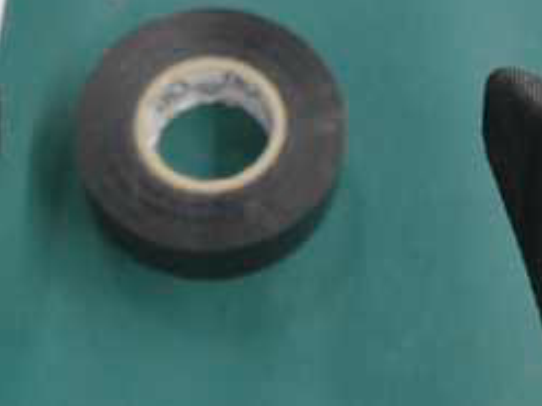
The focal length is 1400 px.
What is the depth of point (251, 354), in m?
0.328
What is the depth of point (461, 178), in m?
0.350
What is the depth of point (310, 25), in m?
0.373
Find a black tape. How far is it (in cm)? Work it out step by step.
Pixel: (202, 229)
Edges: (77, 144), (343, 144)
Apparent size = 343 - 77 = 266 px
True size: about 6.4 cm
Depth = focal length * true size / apparent size = 1400 * 6.4 / 266 = 33.7 cm
